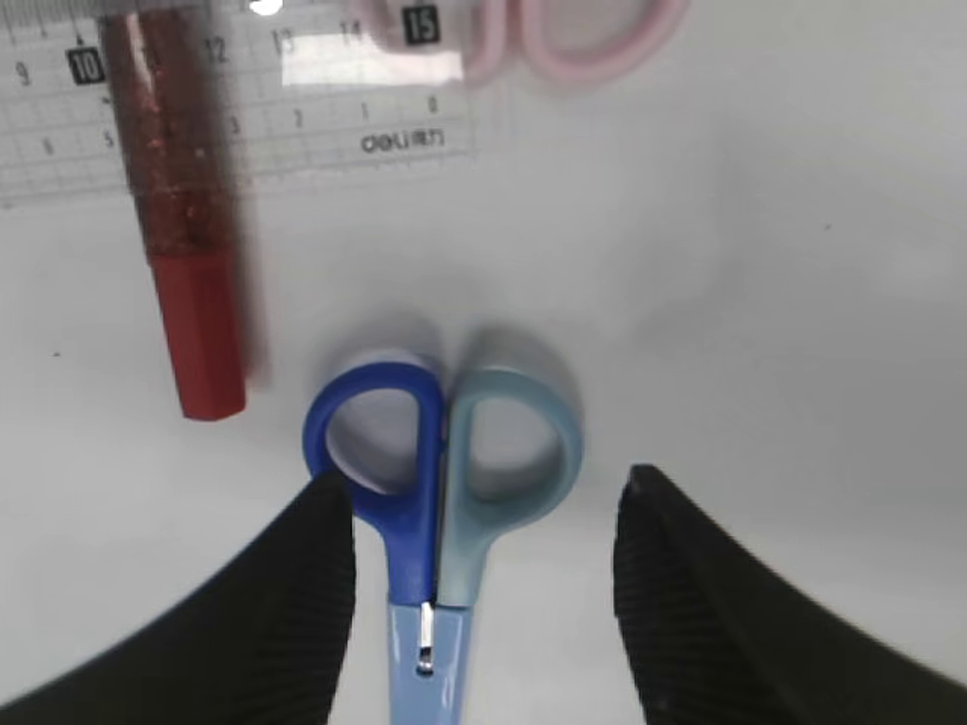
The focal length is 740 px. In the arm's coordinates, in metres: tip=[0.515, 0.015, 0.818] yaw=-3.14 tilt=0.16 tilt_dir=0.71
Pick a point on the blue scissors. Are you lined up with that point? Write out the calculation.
Blue scissors: pixel (440, 484)
Going straight down, the gripper lands at: (492, 407)
Error right in the image ~ -0.010 m
Error up in the image ~ -0.018 m
Image right, in the arm's axes = (cos(yaw), sin(yaw)) = (cos(-3.14), sin(-3.14)) = (-1.000, -0.002)
Image up, in the arm's axes = (-sin(yaw), cos(yaw)) = (0.002, -1.000)
Move = error right * image right + error up * image up = -0.010 * (-1.000, -0.002) + (-0.018) * (0.002, -1.000) = (0.010, 0.018) m
New position = tip + move = (0.515, 0.015) + (0.010, 0.018) = (0.525, 0.033) m
Distance to move = sqrt(0.010**2 + 0.018**2) = 0.021 m
Lined up (within 0.02 m)? 0.021 >= 0.02, so no
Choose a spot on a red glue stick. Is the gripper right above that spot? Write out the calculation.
Red glue stick: pixel (183, 257)
Going straight down, the gripper lands at: (492, 407)
Error right in the image ~ -0.052 m
Error up in the image ~ 0.031 m
Image right, in the arm's axes = (cos(yaw), sin(yaw)) = (cos(-3.14), sin(-3.14)) = (-1.000, -0.002)
Image up, in the arm's axes = (-sin(yaw), cos(yaw)) = (0.002, -1.000)
Move = error right * image right + error up * image up = -0.052 * (-1.000, -0.002) + 0.031 * (0.002, -1.000) = (0.052, -0.031) m
New position = tip + move = (0.515, 0.015) + (0.052, -0.031) = (0.567, -0.016) m
Distance to move = sqrt(0.052**2 + (-0.031)**2) = 0.061 m
Lined up (within 0.02 m)? 0.061 >= 0.02, so no
